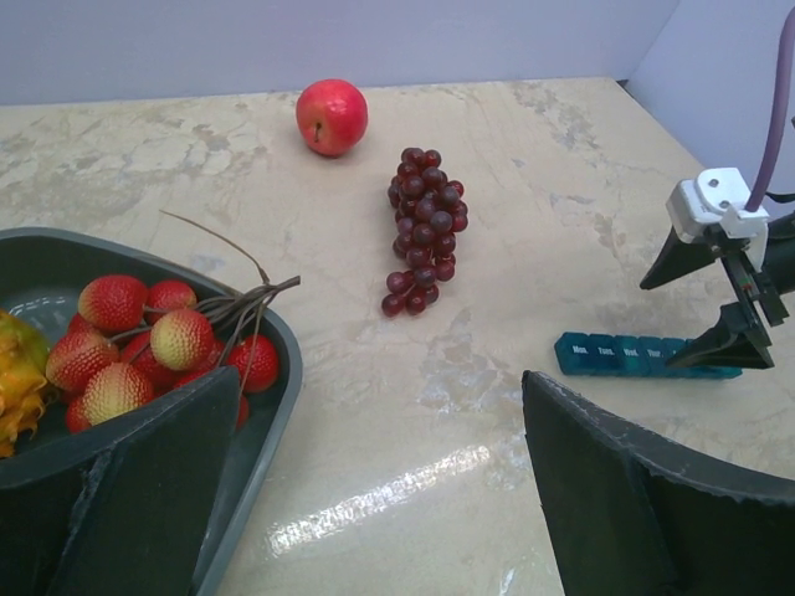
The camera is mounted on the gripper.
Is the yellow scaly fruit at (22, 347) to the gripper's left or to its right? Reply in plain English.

From the hand's current position, the yellow scaly fruit at (22, 347) is to the left.

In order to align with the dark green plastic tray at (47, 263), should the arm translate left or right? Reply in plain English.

Relative to the gripper, the dark green plastic tray at (47, 263) is on the left.

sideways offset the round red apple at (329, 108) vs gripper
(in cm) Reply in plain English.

Measured sideways from the fingers, the position of the round red apple at (329, 108) is 6.8 centimetres left.

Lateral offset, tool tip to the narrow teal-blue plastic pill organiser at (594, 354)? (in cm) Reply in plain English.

Centering the tool tip on the narrow teal-blue plastic pill organiser at (594, 354) calls for a sideways translation of 18.7 centimetres right.

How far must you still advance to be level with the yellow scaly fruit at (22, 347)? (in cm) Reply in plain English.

Along the gripper's pointing direction, the yellow scaly fruit at (22, 347) lies ahead of the fingertips by 8.8 centimetres.

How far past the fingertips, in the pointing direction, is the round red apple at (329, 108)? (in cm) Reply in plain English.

Depth-wise, along the approach, the round red apple at (329, 108) lies in front of the fingers by 40.6 centimetres.

